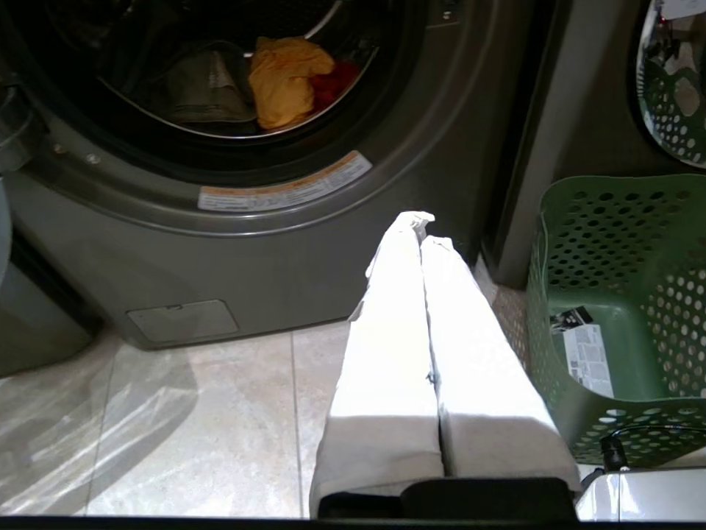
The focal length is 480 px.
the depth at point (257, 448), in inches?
roughly 31.4 inches
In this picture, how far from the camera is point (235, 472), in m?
roughly 0.778 metres
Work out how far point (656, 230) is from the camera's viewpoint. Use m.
roughly 0.789 metres
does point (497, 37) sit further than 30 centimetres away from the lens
yes
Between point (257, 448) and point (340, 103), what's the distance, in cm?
roughly 56.5 centimetres
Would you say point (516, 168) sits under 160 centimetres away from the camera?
yes
